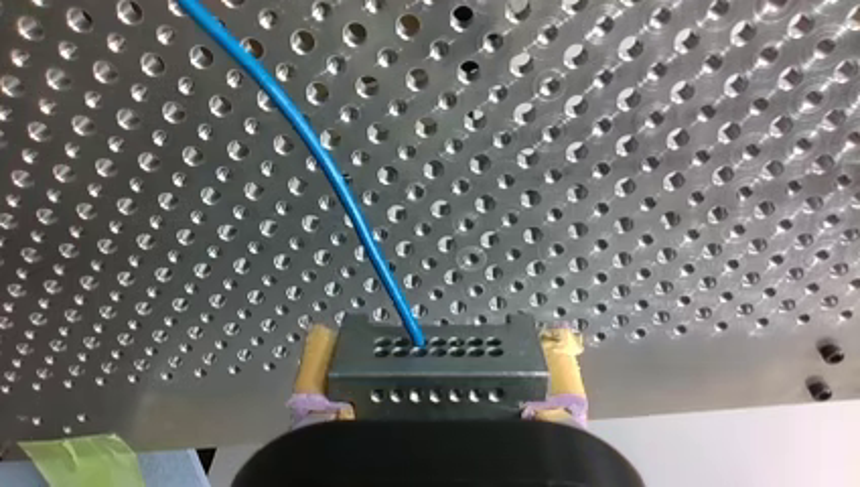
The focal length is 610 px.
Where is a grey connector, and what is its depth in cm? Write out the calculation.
Position in the image: (437, 376)
Endpoints: (329, 368), (544, 368)
Apparent size = 544 - 329 = 215 px
True size ≈ 3.8 cm
Depth = focal length · true size / apparent size = 610 · 3.8 / 215 = 10.8 cm
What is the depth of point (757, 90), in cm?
23.4
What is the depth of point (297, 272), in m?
0.30
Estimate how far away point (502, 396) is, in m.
0.11
